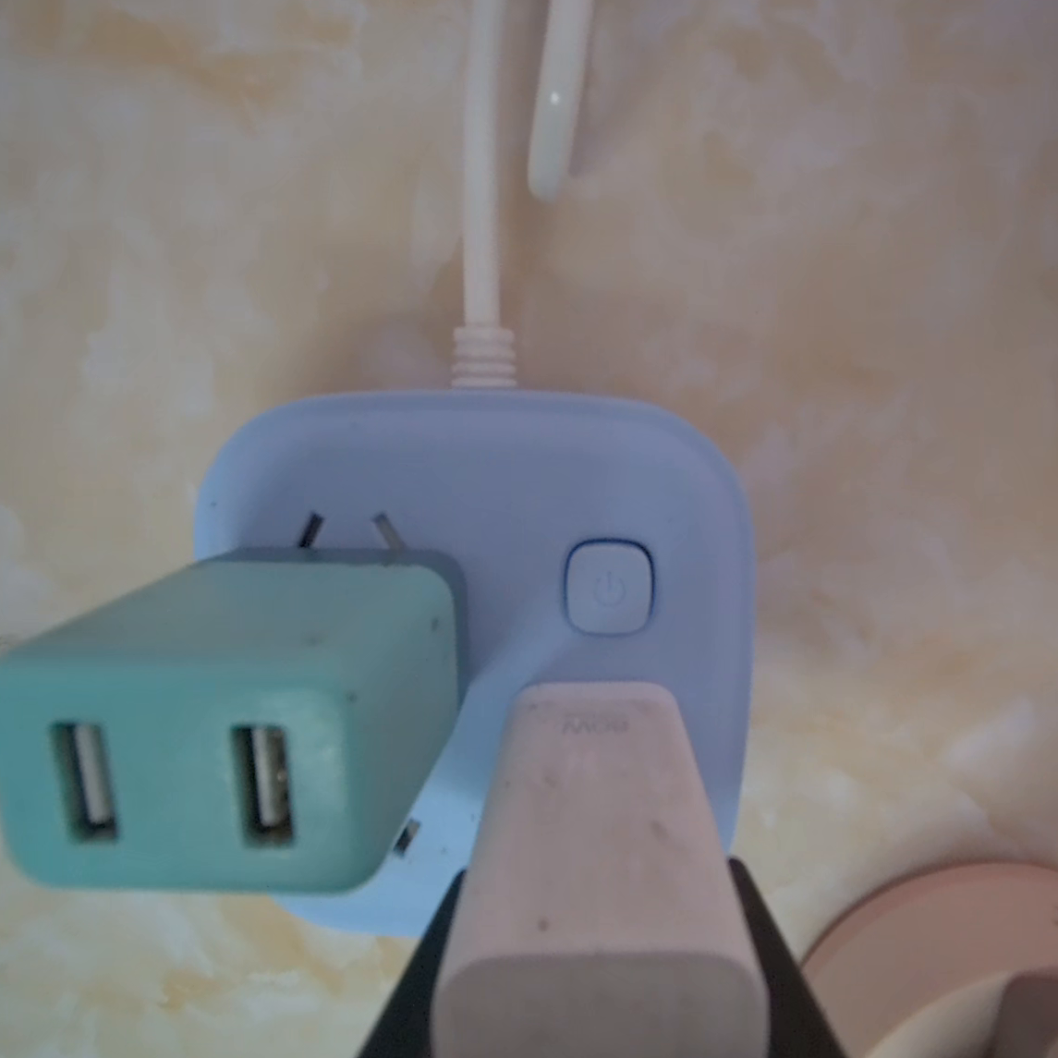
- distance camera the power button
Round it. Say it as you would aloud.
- Ten centimetres
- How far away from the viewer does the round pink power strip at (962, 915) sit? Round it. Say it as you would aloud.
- Fourteen centimetres
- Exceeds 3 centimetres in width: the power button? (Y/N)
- N
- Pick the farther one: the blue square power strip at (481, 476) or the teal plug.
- The blue square power strip
